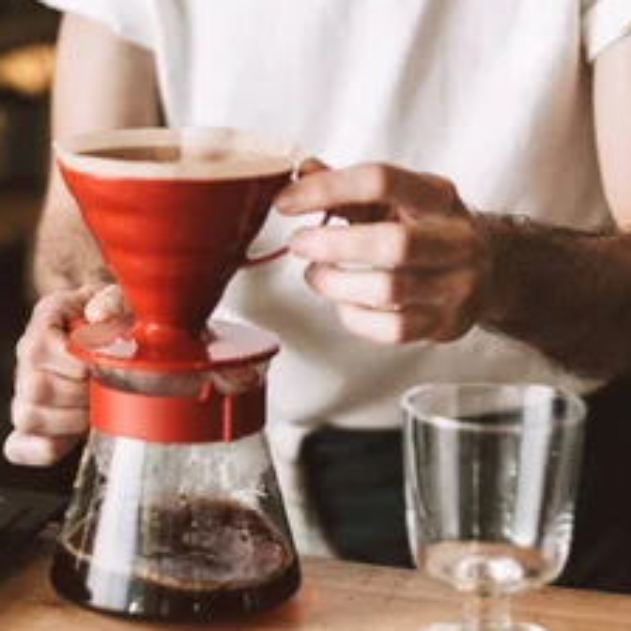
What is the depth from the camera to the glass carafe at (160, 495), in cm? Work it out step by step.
Edges: (219, 367), (219, 624)
True span across the view ≈ 16.4 cm
Apparent span = 624 - 367 = 257 px
Focal length ≈ 2260 px
Depth = focal length · true span / apparent span = 2260 · 16.4 / 257 = 144.2 cm
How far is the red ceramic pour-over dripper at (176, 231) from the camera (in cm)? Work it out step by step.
Edges: (57, 171), (296, 171)
True span across the view ≈ 14.8 cm
Apparent span = 296 - 57 = 239 px
Depth = focal length · true span / apparent span = 2260 · 14.8 / 239 = 139.9 cm
